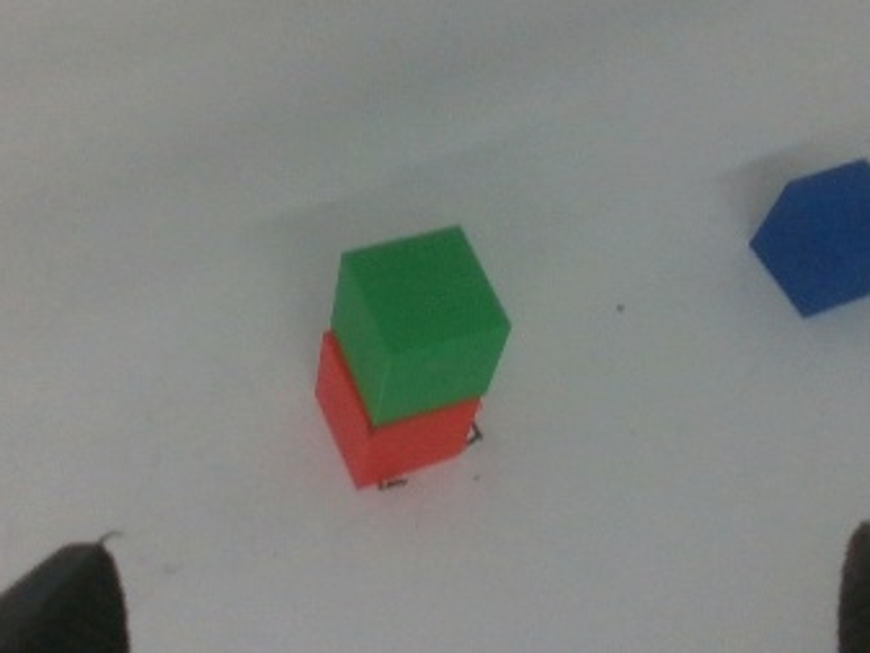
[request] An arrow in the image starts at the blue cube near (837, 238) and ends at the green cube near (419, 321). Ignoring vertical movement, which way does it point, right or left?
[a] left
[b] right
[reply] a
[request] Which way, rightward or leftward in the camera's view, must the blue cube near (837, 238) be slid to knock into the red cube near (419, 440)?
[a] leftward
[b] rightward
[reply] a
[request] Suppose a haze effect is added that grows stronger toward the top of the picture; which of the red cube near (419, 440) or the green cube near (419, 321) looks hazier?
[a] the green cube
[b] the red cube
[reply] a
